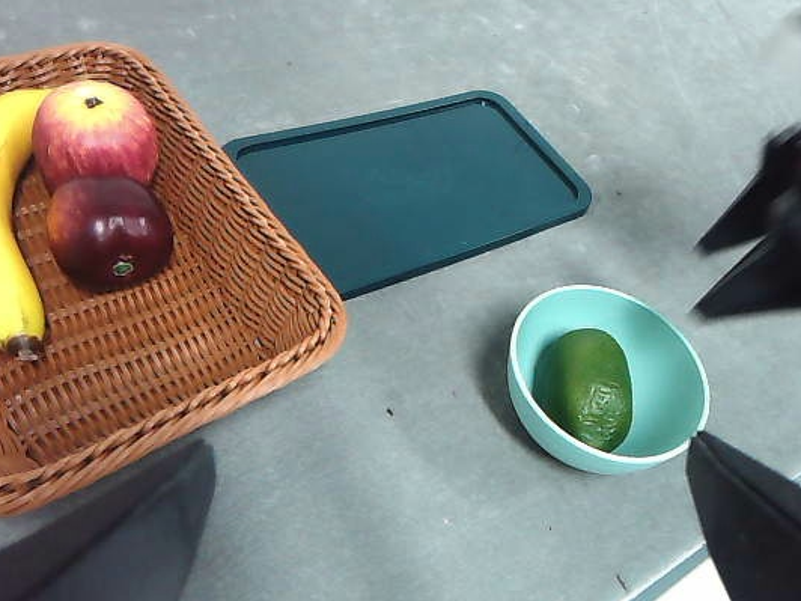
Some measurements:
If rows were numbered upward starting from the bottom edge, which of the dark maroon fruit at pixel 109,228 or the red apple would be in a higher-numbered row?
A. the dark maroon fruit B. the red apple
B. the red apple
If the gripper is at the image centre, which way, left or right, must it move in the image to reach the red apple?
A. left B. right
A. left
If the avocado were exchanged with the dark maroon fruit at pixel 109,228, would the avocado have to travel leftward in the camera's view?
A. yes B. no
A. yes
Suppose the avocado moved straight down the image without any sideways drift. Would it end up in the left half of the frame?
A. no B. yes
A. no
